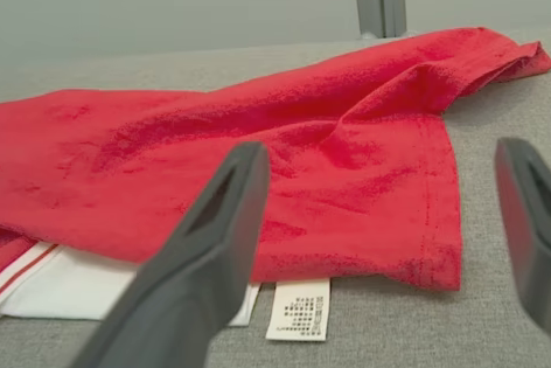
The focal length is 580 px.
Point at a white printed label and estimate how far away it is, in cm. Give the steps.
Pixel: (300, 298)
Edge pixels: (297, 282), (297, 340)
Span in pixels = 340 - 282 = 58 px
True span ~ 2.7 cm
Depth = focal length * true span / span in pixels = 580 * 2.7 / 58 = 27.0 cm
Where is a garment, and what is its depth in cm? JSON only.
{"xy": [67, 169], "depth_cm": 31.9}
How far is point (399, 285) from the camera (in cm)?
26.5
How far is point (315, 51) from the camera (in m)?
0.514
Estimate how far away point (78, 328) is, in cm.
26.0
